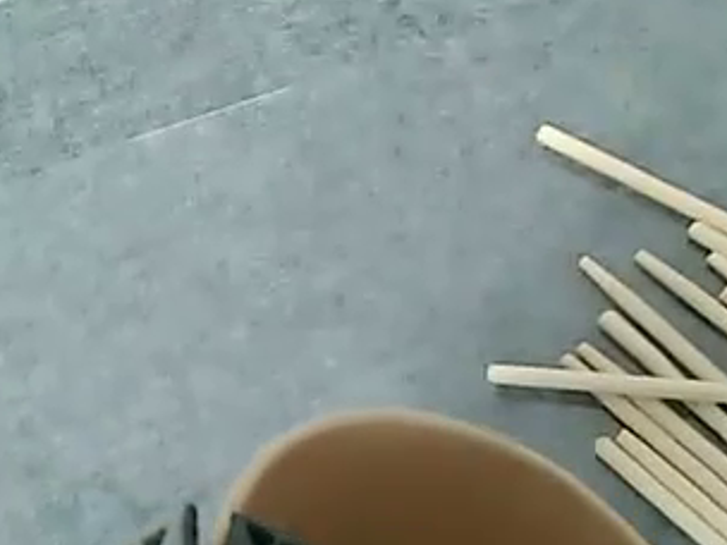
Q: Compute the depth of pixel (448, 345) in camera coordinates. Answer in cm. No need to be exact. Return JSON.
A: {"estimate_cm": 33}
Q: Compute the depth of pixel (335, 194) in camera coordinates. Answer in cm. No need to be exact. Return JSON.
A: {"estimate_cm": 36}
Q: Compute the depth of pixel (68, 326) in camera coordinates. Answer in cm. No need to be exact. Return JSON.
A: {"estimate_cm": 36}
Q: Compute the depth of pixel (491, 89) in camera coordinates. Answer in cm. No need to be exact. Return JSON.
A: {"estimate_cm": 36}
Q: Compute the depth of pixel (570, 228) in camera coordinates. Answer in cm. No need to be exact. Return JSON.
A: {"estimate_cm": 34}
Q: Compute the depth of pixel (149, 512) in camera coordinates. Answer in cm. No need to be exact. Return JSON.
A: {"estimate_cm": 33}
